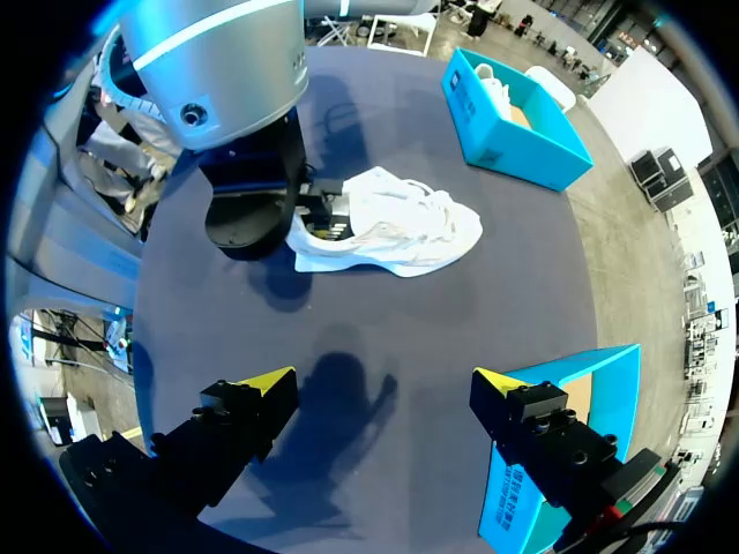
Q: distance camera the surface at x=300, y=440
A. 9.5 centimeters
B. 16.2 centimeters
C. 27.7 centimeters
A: C
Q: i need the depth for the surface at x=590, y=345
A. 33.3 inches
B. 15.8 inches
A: B
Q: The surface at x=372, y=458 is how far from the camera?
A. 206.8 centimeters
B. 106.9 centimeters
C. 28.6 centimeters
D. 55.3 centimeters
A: C
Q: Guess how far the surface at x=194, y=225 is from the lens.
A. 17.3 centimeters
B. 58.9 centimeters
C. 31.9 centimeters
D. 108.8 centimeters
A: C
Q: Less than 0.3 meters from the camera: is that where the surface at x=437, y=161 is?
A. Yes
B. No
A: B
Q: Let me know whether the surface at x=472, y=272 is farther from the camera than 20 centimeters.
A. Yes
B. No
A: A
